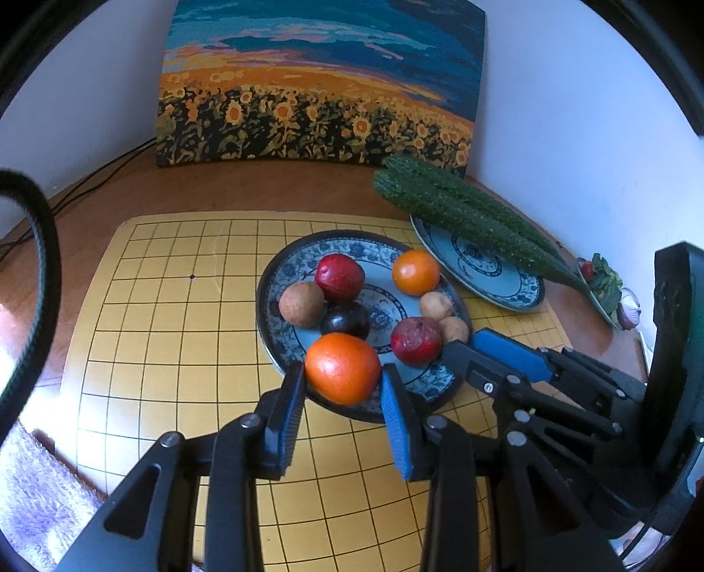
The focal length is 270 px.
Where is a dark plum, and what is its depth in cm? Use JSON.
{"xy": [345, 318], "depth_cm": 14.6}
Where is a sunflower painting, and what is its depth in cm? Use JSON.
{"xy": [317, 88], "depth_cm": 27.3}
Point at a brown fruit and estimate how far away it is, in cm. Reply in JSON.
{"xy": [453, 328], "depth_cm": 16.0}
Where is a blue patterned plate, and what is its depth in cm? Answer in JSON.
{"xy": [264, 308], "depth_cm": 15.4}
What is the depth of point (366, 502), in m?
0.11
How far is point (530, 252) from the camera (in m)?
0.23
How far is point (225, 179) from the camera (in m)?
0.27
